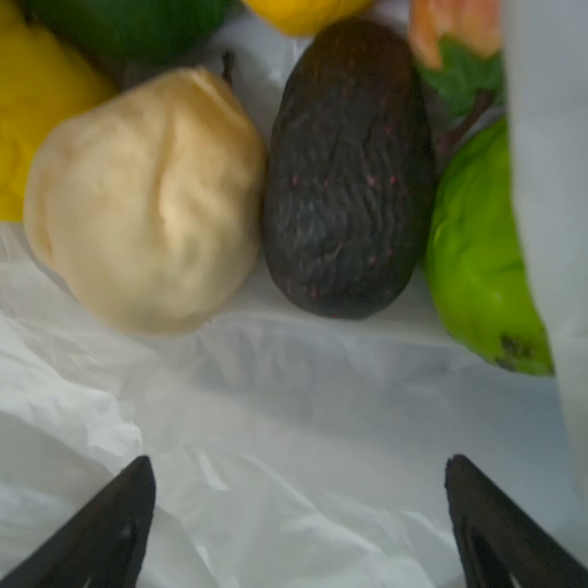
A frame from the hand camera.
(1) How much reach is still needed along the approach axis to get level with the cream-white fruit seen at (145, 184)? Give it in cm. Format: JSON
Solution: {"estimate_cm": 3.8}
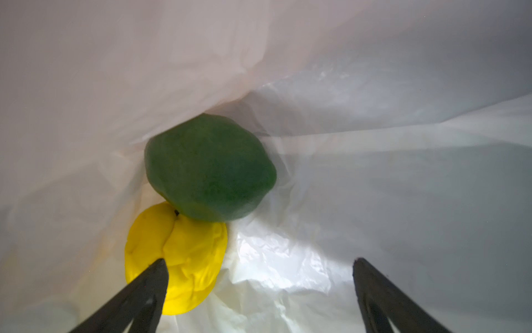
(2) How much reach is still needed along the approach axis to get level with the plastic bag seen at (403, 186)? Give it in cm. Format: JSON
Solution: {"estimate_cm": 3.2}
